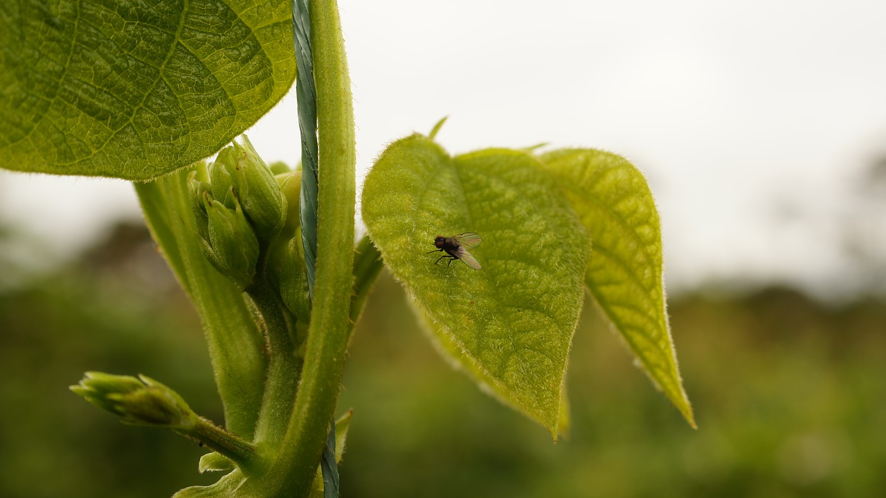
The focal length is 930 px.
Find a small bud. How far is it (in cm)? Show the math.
Position in the image: (136, 400)
Edge pixels: (72, 386), (198, 419)
Apparent size = sqrt((198 - 72)^2 + (419 - 386)^2) = 130 px
Real size: about 1.1 cm
Depth = focal length * real size / apparent size = 930 * 1.1 / 130 = 7.9 cm
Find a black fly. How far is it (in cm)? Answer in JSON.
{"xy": [458, 248], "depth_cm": 10.0}
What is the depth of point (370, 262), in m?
0.106
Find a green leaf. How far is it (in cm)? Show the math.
Position in the image: (511, 260)
Edge pixels: (413, 137), (565, 408)
Apparent size = sqrt((565 - 413)^2 + (408 - 137)^2) = 311 px
Real size: about 3.2 cm
Depth = focal length * real size / apparent size = 930 * 3.2 / 311 = 9.6 cm
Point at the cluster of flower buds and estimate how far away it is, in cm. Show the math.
Position in the image: (252, 221)
Edge pixels: (218, 154), (304, 321)
Apparent size = sqrt((304 - 218)^2 + (321 - 154)^2) = 188 px
Real size: about 2.0 cm
Depth = focal length * real size / apparent size = 930 * 2.0 / 188 = 9.9 cm
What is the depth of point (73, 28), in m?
0.092
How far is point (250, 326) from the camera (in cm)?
10.2
